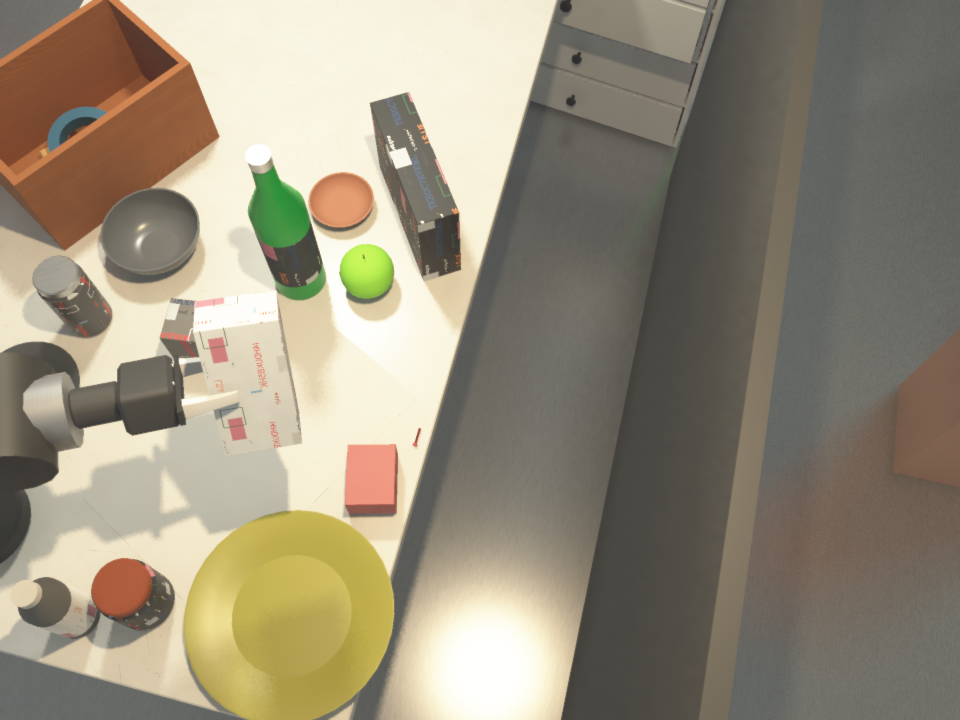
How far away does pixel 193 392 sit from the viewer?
1.327 m

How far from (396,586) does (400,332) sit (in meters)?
0.958

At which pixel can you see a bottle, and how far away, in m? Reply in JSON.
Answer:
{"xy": [55, 607], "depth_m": 1.086}

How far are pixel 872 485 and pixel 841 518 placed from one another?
0.119 metres

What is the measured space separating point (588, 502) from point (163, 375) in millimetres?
1412

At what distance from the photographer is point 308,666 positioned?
117.0 cm

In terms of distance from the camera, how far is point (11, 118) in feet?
4.677

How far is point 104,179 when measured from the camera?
4.542 feet

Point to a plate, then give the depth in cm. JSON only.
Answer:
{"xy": [289, 616], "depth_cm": 119.5}

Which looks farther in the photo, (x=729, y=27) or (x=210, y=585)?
(x=729, y=27)

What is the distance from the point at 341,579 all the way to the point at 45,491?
0.424m

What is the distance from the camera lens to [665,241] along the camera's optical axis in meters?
2.185

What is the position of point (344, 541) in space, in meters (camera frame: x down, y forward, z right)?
(0.237, 1.224, -0.177)

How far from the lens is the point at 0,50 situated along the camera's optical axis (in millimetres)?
2792

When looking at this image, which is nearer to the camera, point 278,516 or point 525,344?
point 278,516

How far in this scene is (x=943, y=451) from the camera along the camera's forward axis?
2085 mm

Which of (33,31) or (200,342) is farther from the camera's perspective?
(33,31)

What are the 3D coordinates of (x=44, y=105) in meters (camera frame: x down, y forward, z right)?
(-0.394, 1.454, -0.675)

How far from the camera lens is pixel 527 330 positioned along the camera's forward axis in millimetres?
2413
